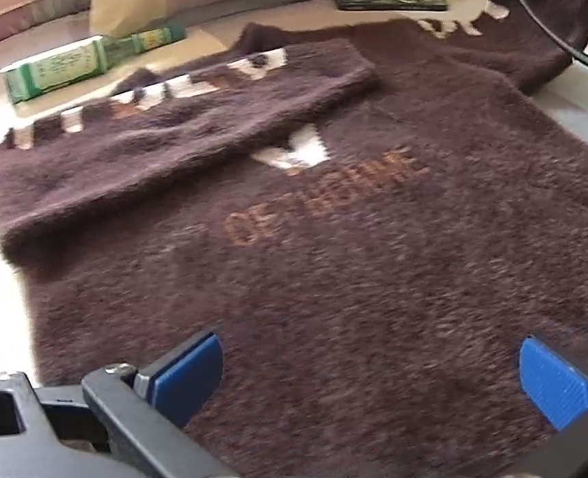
What is the true 3D distance from the point at column 147, row 284 to the point at column 163, row 314? -> ~2.7 cm
If you stretched a string from the point at column 20, row 105 straight to the point at column 515, row 76, how long would it be? -> ~54.3 cm
Of the two, the point at column 254, row 457 and the point at column 515, row 76, which one is farther back? -> the point at column 515, row 76
Quick one: the point at column 163, row 314 or the point at column 314, row 19, which is farther out from the camera? -> the point at column 314, row 19
State how much farther from the camera the point at column 351, row 11 is than the point at column 20, row 105. -> ~11.1 cm
the depth at the point at column 147, row 284? -> ~29.9 cm
